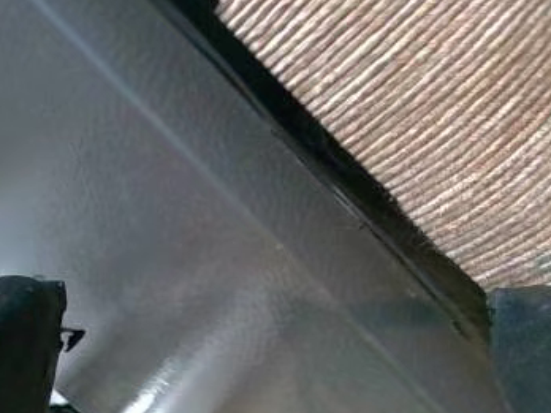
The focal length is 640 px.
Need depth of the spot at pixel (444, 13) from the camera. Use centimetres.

Its depth is about 9.1 cm.

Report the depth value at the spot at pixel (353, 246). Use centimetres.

Looks like 11.9 cm.

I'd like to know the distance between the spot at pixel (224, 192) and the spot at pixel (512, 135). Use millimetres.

Straight line: 52 mm.

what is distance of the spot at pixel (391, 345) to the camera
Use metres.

The depth is 0.127 m.

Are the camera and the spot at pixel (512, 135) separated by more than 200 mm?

no

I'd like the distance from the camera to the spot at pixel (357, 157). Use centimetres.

10.7 cm.

